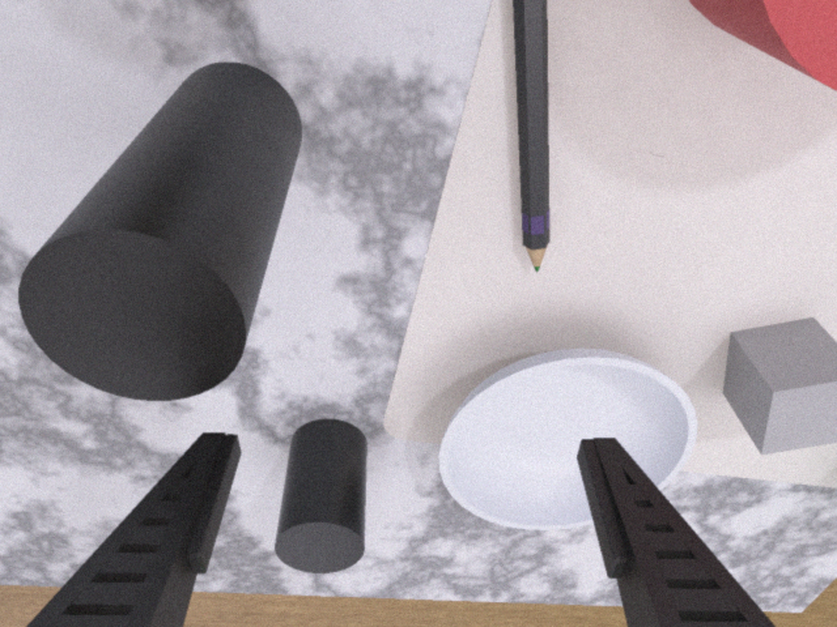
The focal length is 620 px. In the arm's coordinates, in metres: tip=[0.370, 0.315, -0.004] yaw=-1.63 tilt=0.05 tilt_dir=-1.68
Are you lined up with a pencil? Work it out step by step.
Pencil: pixel (532, 123)
Where the gripper would land: (400, 230)
Offset right in the picture ≈ 0.036 m
Offset up in the picture ≈ 0.037 m
Picture right, in the arm's axes = (cos(yaw), sin(yaw)) = (cos(-1.63), sin(-1.63)) = (-0.059, -0.998)
Picture up, in the arm's axes = (-sin(yaw), cos(yaw)) = (0.998, -0.059)
Move = offset right · picture right + offset up · picture up = 0.036 · (-0.059, -0.998) + 0.037 · (0.998, -0.059) = (0.035, -0.038) m
New position = tip + move = (0.370, 0.315) + (0.035, -0.038) = (0.405, 0.277) m
Length of the move = √(0.035² + (-0.038)²) = 0.052 m
Lined up (within 0.02 m)? 0.052 ≥ 0.02, so no
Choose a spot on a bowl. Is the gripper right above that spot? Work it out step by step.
Bowl: pixel (546, 427)
Where the gripper would land: (400, 230)
Offset right in the picture ≈ 0.057 m
Offset up in the picture ≈ -0.086 m
Picture right, in the arm's axes = (cos(yaw), sin(yaw)) = (cos(-1.63), sin(-1.63)) = (-0.059, -0.998)
Picture up, in the arm's axes = (-sin(yaw), cos(yaw)) = (0.998, -0.059)
Move = offset right · picture right + offset up · picture up = 0.057 · (-0.059, -0.998) + (-0.086) · (0.998, -0.059) = (-0.089, -0.052) m
New position = tip + move = (0.370, 0.315) + (-0.089, -0.052) = (0.281, 0.263) m
Length of the move = √((-0.089)² + (-0.052)²) = 0.103 m
Lined up (within 0.02 m)? 0.103 ≥ 0.02, so no
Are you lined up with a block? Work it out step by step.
Block: pixel (784, 384)
Where the gripper would land: (400, 230)
Offset right in the picture ≈ 0.124 m
Offset up in the picture ≈ -0.041 m
Picture right, in the arm's axes = (cos(yaw), sin(yaw)) = (cos(-1.63), sin(-1.63)) = (-0.059, -0.998)
Picture up, in the arm's axes = (-sin(yaw), cos(yaw)) = (0.998, -0.059)
Move = offset right · picture right + offset up · picture up = 0.124 · (-0.059, -0.998) + (-0.041) · (0.998, -0.059) = (-0.048, -0.121) m
New position = tip + move = (0.370, 0.315) + (-0.048, -0.121) = (0.322, 0.194) m
Length of the move = √((-0.048)² + (-0.121)²) = 0.130 m
Lined up (within 0.02 m)? 0.130 ≥ 0.02, so no
